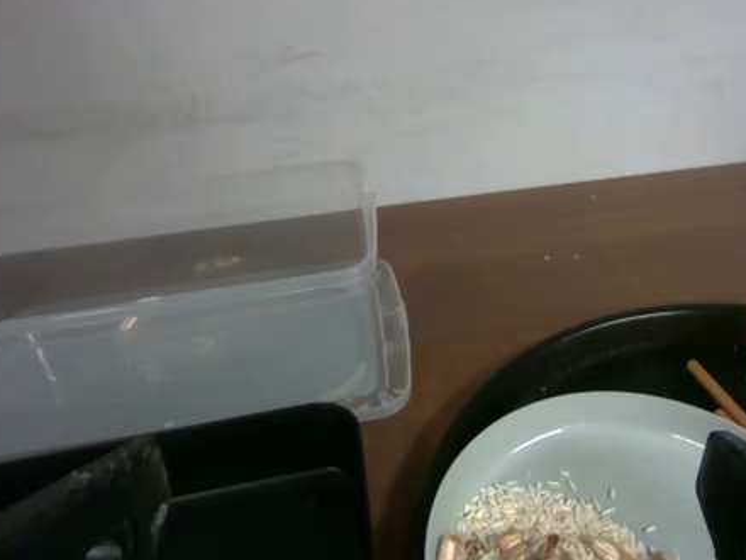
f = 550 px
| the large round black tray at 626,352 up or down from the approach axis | down |
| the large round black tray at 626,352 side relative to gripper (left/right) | right |
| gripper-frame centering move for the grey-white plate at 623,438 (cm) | right by 10, down by 14 |
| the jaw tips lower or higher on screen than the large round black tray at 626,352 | lower |
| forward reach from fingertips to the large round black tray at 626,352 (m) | 0.24 |
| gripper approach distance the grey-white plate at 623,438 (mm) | 158 |
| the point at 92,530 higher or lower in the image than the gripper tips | lower |
